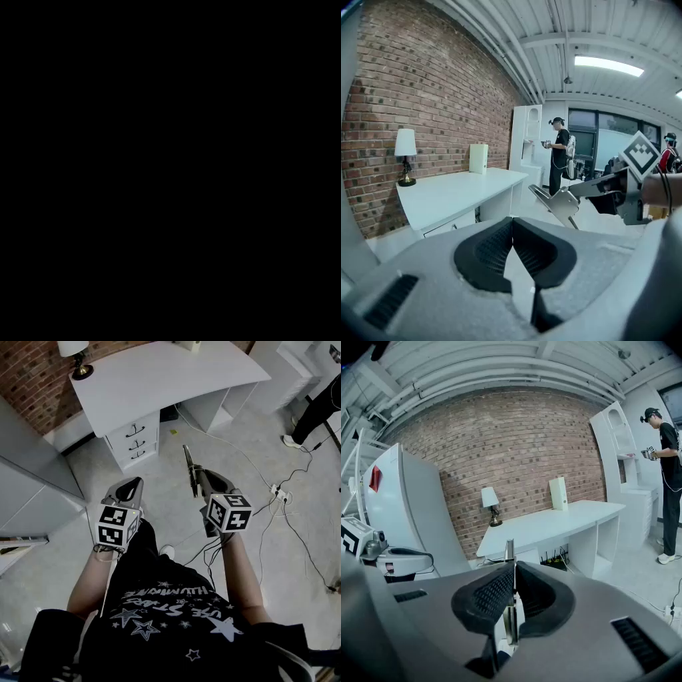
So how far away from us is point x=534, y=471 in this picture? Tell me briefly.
Point x=534, y=471 has a depth from the camera of 42.0 in.
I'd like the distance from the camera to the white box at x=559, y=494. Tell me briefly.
The white box at x=559, y=494 appears at a camera distance of 36.1 in.
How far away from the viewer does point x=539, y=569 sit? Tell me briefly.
Looking through the camera, point x=539, y=569 is about 3.3 in away.
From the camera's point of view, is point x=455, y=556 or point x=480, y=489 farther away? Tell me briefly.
Between point x=455, y=556 and point x=480, y=489, the one that lies farther from the camera is point x=480, y=489.
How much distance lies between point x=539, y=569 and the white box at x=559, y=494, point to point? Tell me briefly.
The 3D distance between point x=539, y=569 and the white box at x=559, y=494 comes to 38.2 in.
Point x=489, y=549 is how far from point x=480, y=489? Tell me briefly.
distance from point x=480, y=489 to point x=489, y=549 is roughly 27.3 in
